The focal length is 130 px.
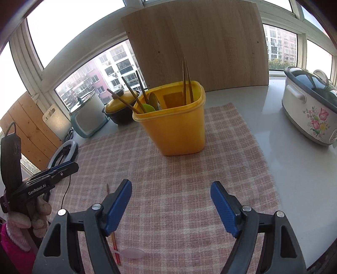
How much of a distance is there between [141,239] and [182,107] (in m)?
0.27

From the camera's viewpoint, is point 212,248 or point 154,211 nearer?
point 212,248

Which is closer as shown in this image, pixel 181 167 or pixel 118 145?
pixel 181 167

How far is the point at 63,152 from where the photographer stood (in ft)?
1.65

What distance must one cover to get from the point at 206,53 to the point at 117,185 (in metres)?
0.54

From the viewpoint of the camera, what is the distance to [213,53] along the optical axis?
0.38 m

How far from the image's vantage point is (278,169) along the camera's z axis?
214 mm

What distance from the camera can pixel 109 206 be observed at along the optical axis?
7.3 cm

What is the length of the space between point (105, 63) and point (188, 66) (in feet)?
1.35

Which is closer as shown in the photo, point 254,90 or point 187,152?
point 187,152

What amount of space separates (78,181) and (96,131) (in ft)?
0.86

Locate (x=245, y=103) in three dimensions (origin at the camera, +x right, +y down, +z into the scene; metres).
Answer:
(0.269, -0.151, 0.383)

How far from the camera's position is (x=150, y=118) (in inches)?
8.77

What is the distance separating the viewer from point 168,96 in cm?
30.6

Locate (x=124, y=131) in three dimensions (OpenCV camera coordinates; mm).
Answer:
(-172, -59, 467)

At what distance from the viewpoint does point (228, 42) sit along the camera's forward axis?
0.34m

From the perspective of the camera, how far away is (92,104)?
47.4cm
